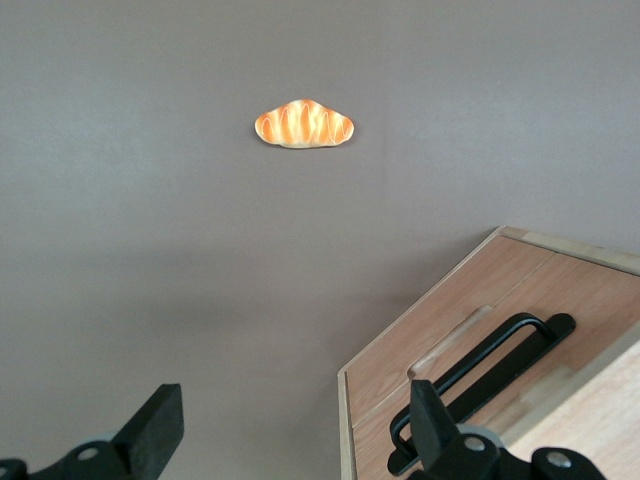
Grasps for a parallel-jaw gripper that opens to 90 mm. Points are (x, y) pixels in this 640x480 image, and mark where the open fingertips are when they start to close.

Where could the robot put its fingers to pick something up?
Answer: [[300, 156], [301, 89]]

